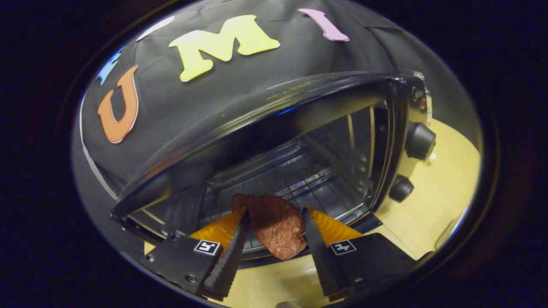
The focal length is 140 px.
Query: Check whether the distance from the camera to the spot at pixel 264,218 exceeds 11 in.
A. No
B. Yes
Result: A. No
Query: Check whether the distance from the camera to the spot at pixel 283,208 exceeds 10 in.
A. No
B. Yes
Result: A. No
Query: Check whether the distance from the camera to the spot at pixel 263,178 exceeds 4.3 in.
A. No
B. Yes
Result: B. Yes
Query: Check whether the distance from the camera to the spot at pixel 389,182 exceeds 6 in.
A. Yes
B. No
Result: B. No
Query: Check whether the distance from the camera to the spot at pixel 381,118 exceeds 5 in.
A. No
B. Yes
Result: A. No
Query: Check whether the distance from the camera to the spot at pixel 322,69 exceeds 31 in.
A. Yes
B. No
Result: B. No
